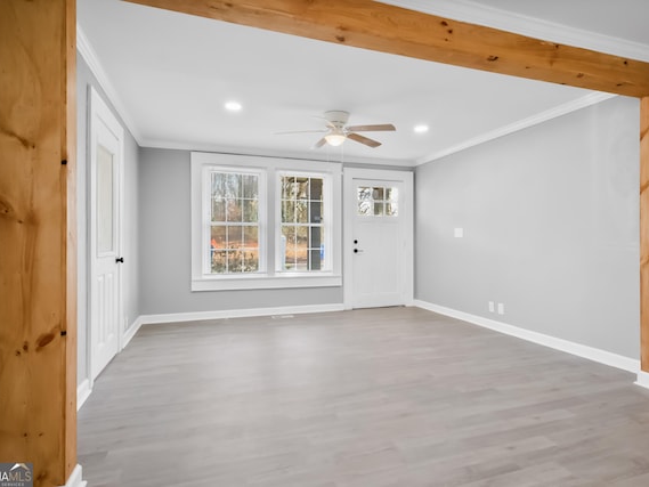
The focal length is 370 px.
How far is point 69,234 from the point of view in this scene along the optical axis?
161cm

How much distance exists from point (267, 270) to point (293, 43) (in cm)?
361

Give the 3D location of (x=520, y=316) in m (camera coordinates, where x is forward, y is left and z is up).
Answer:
(4.37, -2.33, -0.87)

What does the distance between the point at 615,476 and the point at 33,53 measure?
10.7 ft

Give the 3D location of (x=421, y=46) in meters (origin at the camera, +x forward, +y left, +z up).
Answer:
(2.15, -0.57, 1.15)

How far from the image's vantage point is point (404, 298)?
642cm

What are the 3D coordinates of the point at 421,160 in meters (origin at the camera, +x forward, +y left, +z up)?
(6.23, -1.64, 1.41)

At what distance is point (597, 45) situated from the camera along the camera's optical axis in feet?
8.49

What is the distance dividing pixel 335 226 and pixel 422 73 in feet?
10.5

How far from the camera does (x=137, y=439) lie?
83.4 inches

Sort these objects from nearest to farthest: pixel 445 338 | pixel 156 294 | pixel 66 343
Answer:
pixel 66 343, pixel 445 338, pixel 156 294

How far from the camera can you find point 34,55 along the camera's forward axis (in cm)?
155

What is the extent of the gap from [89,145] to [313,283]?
3706mm

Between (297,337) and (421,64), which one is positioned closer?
(421,64)

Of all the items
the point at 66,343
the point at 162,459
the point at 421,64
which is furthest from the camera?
the point at 421,64

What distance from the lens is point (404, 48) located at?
2.18 metres

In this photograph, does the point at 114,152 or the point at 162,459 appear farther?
the point at 114,152

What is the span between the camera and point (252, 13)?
185 cm

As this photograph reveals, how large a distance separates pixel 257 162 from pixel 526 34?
391cm

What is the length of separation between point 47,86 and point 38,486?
167 centimetres

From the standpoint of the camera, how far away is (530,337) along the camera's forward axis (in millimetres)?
4211

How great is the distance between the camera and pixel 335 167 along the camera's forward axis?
595 cm
